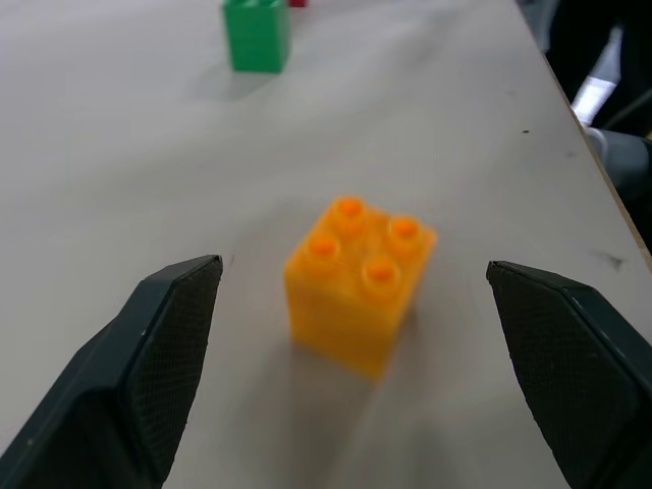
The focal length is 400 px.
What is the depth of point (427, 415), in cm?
12.0
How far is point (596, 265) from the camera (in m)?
0.159
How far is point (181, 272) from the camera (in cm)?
8.3
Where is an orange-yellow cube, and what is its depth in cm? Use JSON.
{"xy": [356, 280], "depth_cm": 11.0}
